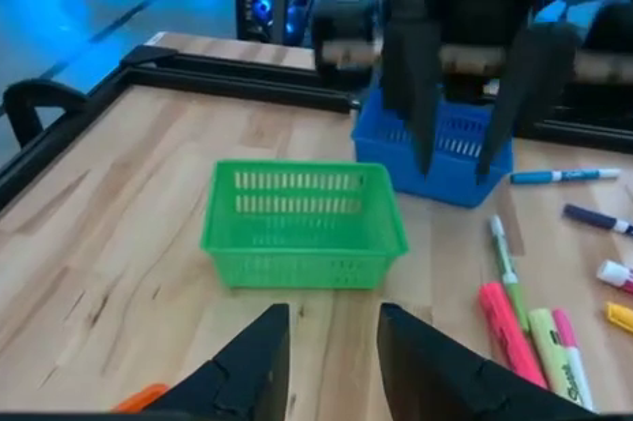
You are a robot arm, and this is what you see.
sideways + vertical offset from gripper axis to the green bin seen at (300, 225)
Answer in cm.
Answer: The gripper should go 0.7 centimetres to the left and 6.5 centimetres down.
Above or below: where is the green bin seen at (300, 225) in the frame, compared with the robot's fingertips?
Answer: The green bin seen at (300, 225) appears above the robot's fingertips in the frame.
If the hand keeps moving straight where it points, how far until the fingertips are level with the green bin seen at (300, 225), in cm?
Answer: It's 30.3 centimetres.
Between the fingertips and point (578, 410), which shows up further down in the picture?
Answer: Point (578, 410) is further down in the picture.
